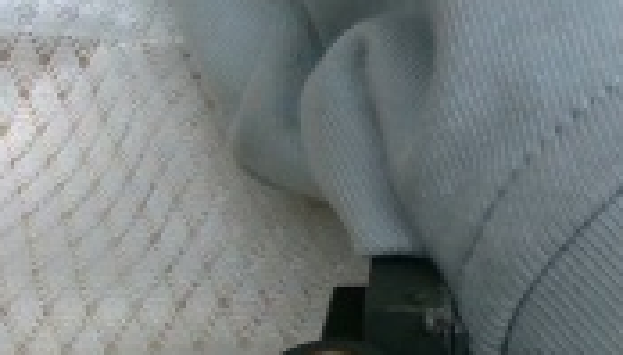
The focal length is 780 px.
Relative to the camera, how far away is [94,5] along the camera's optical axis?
6.10 inches

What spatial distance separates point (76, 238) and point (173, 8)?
0.046m

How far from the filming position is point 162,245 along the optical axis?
13.6 centimetres

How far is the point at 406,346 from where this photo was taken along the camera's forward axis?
77mm

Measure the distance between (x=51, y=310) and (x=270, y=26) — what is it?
0.062 m

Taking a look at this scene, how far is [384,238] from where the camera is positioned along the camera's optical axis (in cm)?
8.6

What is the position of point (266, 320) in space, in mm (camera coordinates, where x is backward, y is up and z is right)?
(-125, -23, -7)

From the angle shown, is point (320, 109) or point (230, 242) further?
point (230, 242)

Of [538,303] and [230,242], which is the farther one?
[230,242]

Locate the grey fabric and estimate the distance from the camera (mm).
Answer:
[585,91], 68 mm

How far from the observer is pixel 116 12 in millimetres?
155

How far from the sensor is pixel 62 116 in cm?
15.0

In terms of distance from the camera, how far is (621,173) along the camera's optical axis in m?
0.064

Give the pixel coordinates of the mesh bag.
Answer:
[26, 213]

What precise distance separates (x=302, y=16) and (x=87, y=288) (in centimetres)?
6.3

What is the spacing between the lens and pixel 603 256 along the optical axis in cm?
6.5

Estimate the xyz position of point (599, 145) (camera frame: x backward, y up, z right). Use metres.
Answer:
(-0.066, 0.003, 0.025)

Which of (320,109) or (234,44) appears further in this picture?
(234,44)

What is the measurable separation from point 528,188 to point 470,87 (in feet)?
0.037
